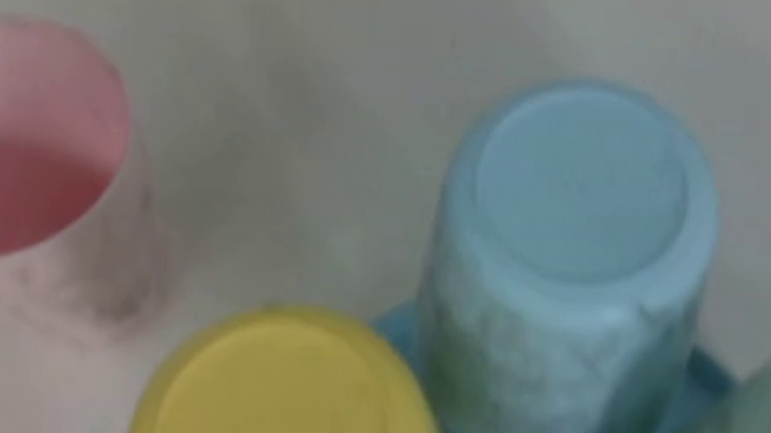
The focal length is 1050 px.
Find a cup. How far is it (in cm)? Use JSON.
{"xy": [30, 192], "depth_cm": 34.5}
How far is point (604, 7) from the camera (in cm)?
42.7
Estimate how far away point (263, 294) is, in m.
0.373
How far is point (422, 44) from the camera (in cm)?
41.7
